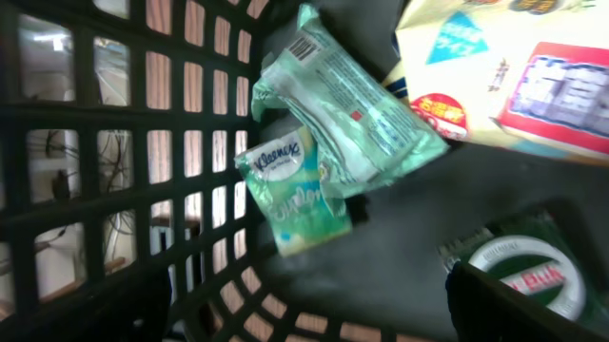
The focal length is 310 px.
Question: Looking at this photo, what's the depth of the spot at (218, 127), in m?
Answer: approx. 0.19 meters

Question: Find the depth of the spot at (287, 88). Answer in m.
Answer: approx. 0.18 meters

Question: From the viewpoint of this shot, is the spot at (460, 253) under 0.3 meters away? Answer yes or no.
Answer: yes

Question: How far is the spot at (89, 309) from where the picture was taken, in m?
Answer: approx. 0.07 meters

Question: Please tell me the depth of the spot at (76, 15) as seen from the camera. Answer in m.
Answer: approx. 0.11 meters

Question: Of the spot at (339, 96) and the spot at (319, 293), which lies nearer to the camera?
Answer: the spot at (339, 96)

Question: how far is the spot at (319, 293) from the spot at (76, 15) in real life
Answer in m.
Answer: approx. 0.21 meters

